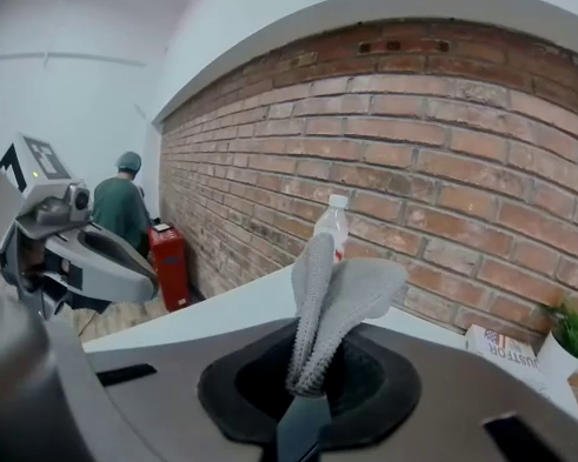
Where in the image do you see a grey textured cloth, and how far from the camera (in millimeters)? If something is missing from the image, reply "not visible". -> (333, 288), 105 mm
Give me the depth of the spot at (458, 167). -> around 237 mm
